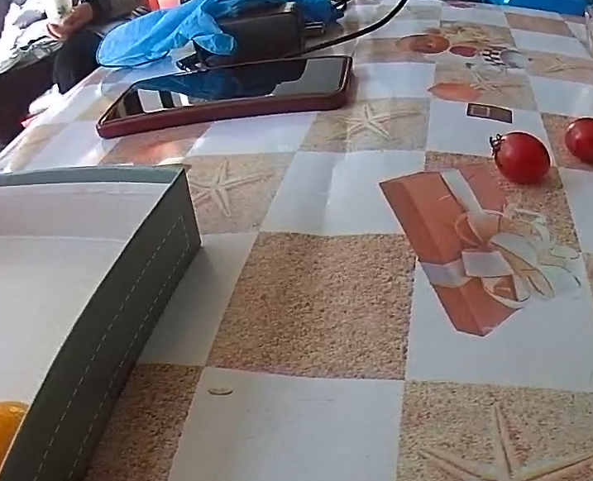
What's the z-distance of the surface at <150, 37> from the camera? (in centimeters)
I'd say 38.1 centimeters.

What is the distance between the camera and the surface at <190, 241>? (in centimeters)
The surface at <190, 241> sits about 19.4 centimeters away.

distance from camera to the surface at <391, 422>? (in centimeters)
Estimated at 12.8 centimeters.

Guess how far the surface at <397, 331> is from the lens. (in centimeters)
Depth: 15.2 centimeters.

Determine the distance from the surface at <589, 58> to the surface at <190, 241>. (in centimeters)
Somewhere around 34.9 centimeters.

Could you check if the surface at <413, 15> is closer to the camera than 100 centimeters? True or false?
true

